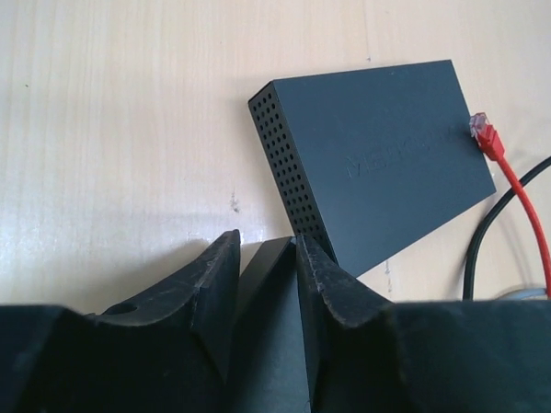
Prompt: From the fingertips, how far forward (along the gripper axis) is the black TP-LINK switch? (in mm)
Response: approx. 39 millimeters

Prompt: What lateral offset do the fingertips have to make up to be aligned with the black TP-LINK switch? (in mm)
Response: right: 50 millimeters

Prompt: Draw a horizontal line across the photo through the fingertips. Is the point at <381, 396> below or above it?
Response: below

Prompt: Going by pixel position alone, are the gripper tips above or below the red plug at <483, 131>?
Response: below

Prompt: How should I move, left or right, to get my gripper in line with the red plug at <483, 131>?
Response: right

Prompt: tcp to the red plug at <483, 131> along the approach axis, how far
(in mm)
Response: approx. 91 millimeters

